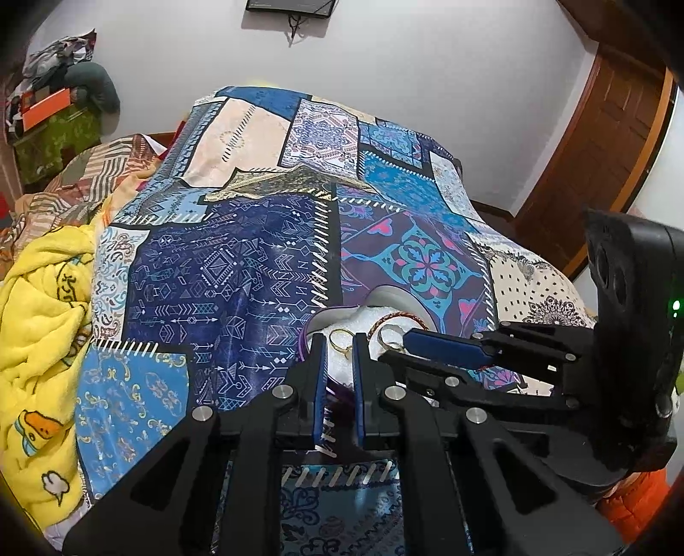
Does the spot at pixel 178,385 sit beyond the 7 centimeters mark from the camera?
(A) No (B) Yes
B
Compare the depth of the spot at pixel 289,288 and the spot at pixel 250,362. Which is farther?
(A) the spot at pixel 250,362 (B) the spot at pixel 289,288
B
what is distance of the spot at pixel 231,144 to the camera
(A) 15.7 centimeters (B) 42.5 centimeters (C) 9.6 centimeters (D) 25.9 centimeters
B
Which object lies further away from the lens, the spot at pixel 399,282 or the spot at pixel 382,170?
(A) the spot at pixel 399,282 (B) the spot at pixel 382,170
B
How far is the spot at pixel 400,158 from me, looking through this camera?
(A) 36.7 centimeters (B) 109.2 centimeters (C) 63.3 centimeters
C
